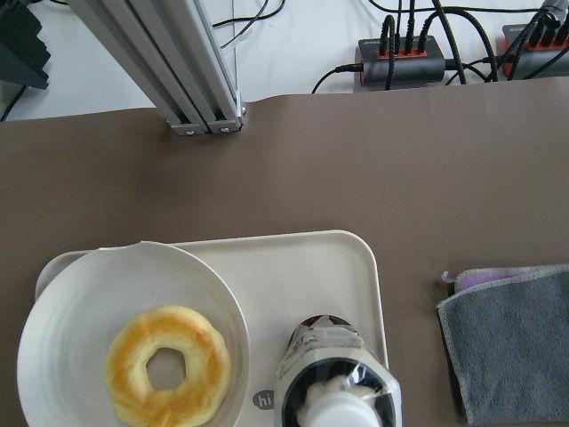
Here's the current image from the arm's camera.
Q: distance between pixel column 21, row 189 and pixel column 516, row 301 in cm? 47 centimeters
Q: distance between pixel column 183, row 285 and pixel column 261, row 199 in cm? 10 centimeters
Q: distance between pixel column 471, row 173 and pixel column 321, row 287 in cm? 18 centimeters
